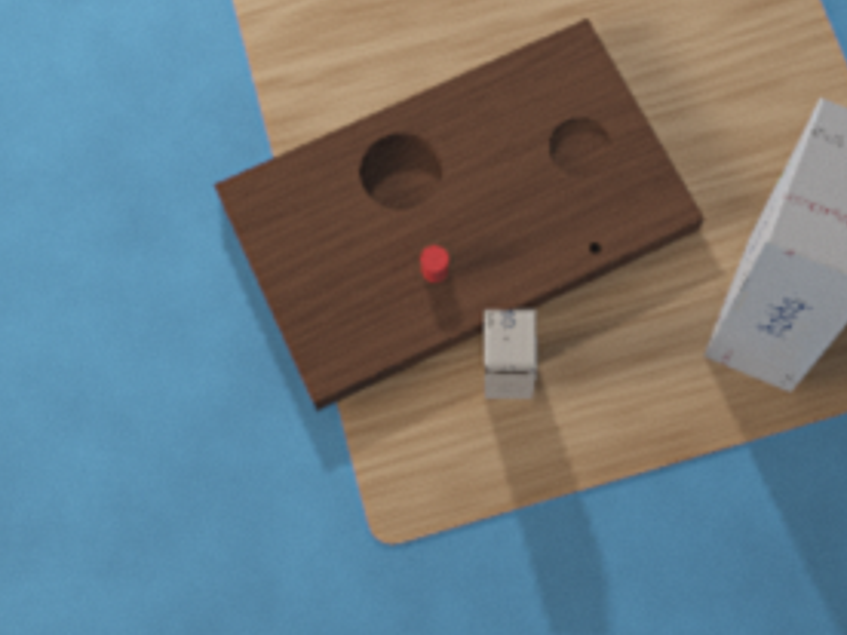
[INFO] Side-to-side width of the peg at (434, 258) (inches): 0.4
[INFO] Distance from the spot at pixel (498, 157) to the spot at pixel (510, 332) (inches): 4.0
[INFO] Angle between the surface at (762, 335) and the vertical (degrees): 0
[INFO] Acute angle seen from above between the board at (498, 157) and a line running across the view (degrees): 25
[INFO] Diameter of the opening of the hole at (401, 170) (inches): 1.5
